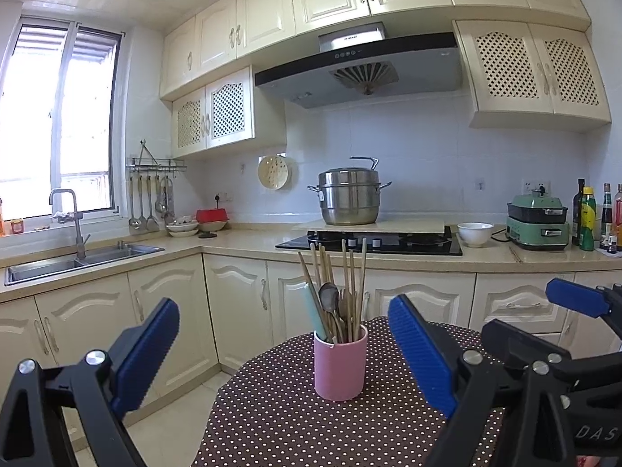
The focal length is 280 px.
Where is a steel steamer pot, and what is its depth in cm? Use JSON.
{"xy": [350, 197], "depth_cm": 114.9}
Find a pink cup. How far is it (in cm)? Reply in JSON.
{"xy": [340, 366], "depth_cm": 35.3}
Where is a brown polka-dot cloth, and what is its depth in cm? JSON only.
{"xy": [280, 440], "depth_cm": 28.5}
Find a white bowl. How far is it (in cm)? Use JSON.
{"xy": [474, 234], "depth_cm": 84.6}
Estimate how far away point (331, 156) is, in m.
1.549
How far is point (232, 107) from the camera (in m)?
1.497
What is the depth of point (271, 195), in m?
1.805
